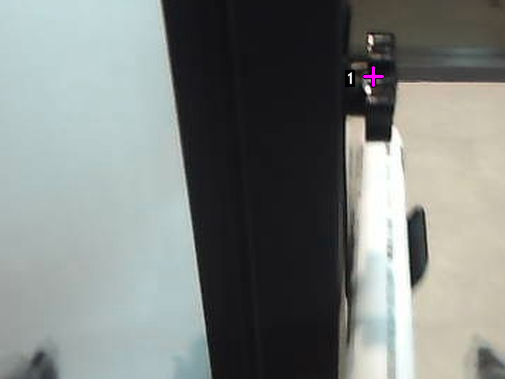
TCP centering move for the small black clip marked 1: Right by 18 millimeters; up by 15 millimeters.
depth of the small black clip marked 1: 138 millimeters.
